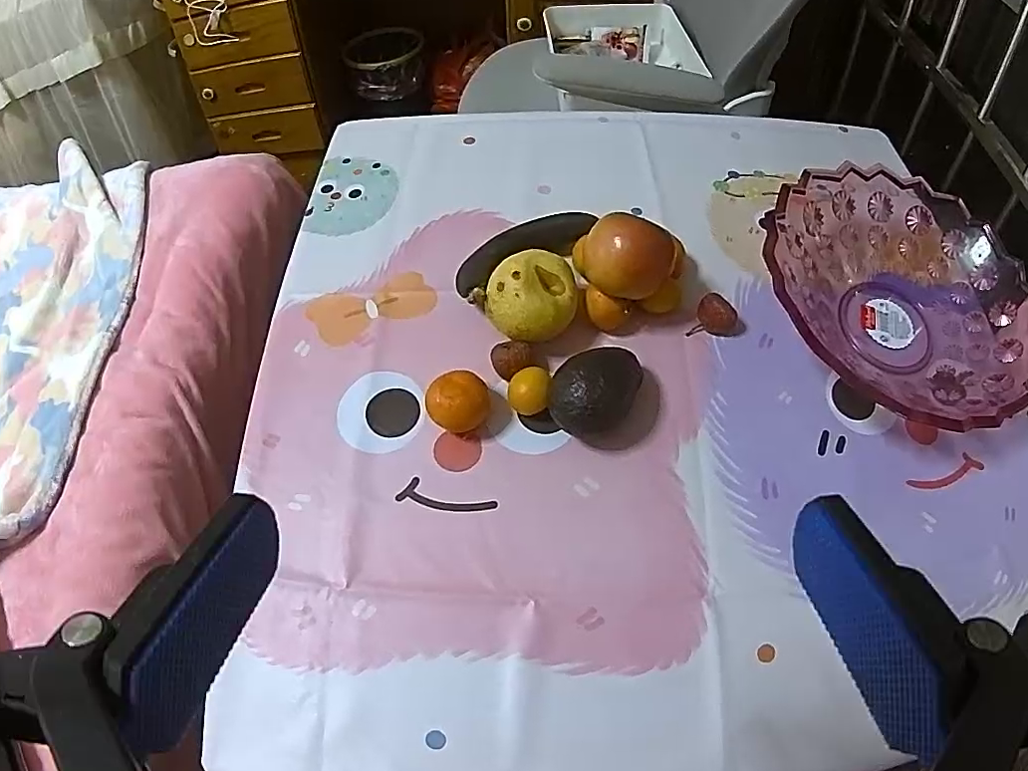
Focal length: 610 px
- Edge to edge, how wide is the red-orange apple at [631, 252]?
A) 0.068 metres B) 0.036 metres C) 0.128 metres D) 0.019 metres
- A
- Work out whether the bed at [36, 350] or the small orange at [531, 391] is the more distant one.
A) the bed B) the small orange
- A
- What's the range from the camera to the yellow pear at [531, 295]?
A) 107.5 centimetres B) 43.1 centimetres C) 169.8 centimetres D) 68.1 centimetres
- B
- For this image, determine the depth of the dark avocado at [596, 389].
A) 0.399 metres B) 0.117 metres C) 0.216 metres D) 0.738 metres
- A
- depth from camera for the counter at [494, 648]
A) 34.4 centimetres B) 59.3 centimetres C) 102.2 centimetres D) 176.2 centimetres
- A
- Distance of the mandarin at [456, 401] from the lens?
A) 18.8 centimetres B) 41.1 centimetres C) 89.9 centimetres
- B
